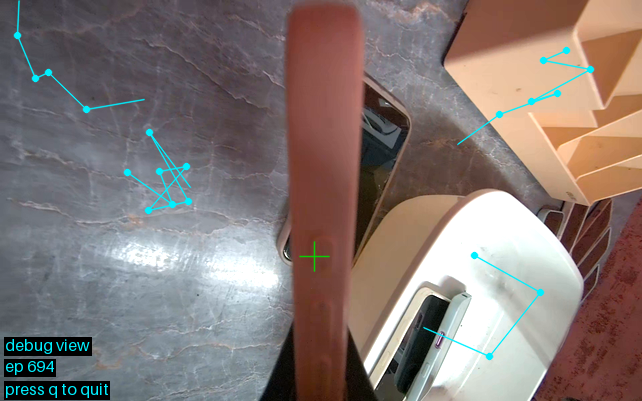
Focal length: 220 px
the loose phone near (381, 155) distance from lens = 196 millimeters.
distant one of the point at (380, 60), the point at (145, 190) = The point at (380, 60).
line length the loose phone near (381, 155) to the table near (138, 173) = 177 millimeters.
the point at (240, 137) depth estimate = 156 millimeters.
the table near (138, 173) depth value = 139 millimeters.
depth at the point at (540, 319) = 337 millimeters.
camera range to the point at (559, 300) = 327 millimeters.
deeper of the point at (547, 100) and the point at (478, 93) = The point at (478, 93).
